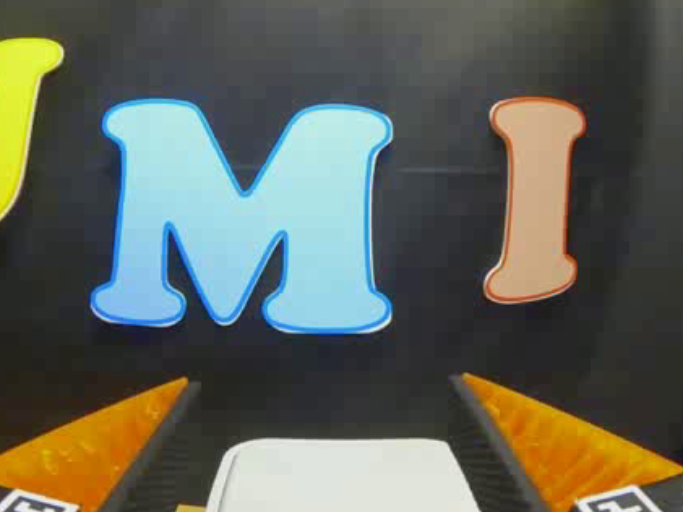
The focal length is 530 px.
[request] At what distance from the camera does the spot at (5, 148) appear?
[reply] The camera sees the spot at (5, 148) at a depth of 51.7 centimeters.
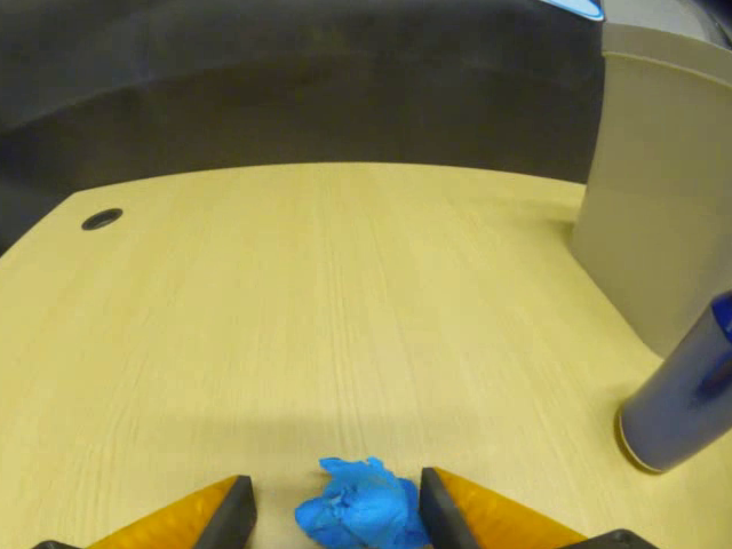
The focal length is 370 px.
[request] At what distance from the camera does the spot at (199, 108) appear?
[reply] The camera sees the spot at (199, 108) at a depth of 42.5 centimeters.
